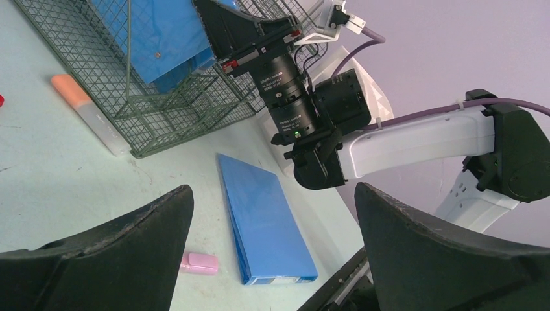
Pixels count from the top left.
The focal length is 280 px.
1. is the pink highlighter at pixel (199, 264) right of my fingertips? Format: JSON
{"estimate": false}
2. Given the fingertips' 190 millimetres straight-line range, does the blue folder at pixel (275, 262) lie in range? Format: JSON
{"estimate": false}
